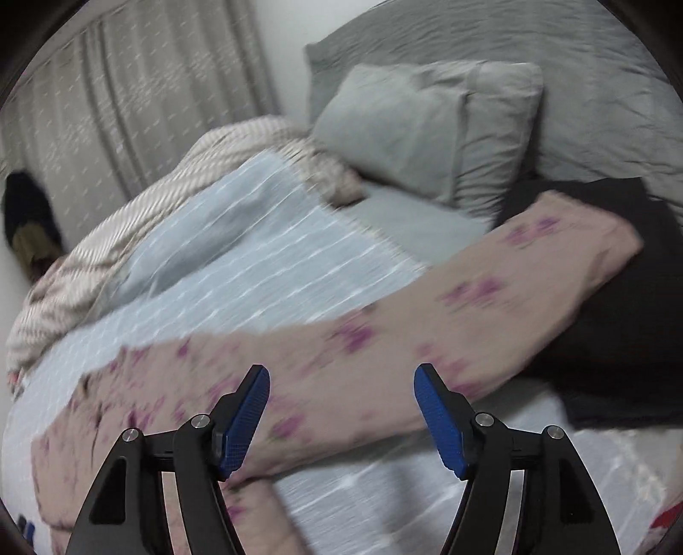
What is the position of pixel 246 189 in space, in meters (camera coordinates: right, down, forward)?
(-0.230, -0.262, 0.558)

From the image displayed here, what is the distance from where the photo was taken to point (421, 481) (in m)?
0.189

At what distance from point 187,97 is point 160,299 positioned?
6.114 ft

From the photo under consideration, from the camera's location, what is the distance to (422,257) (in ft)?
1.344

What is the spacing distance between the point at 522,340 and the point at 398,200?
49.8cm

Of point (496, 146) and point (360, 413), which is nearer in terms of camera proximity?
point (360, 413)

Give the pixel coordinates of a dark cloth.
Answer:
(618, 320)

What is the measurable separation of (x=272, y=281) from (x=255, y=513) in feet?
1.184

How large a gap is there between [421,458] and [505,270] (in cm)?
18.6

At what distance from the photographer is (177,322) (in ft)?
1.435

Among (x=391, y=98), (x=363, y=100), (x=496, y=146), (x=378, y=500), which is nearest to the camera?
(x=378, y=500)

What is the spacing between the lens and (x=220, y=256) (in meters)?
0.563

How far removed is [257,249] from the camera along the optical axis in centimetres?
54.5

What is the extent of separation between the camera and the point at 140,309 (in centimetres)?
50.4

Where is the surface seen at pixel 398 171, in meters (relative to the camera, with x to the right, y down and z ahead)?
(0.129, -0.303, 0.562)

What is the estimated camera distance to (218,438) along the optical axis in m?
0.064

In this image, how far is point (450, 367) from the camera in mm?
176

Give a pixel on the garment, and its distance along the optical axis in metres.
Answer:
(427, 316), 0.225 metres

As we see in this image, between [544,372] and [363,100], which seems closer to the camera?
[544,372]
